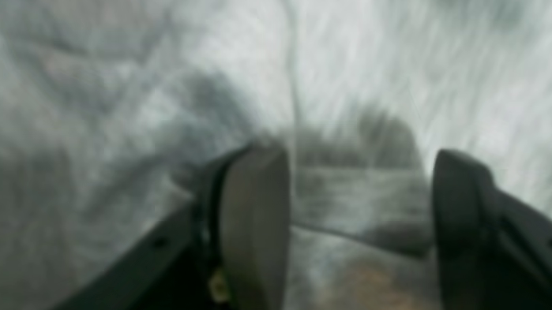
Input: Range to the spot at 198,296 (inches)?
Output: From where the picture was taken, the spot at 198,296 is about 3.4 in away.
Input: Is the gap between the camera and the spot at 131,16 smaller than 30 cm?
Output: Yes
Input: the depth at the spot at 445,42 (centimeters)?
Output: The camera is separated from the spot at 445,42 by 11.8 cm.
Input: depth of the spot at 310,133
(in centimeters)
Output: From the viewpoint of this photo, the spot at 310,133 is 12.5 cm away.
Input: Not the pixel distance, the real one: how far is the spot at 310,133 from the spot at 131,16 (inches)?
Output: From the spot at 310,133 to the spot at 131,16 it is 2.5 in.
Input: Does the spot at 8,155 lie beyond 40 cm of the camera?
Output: No
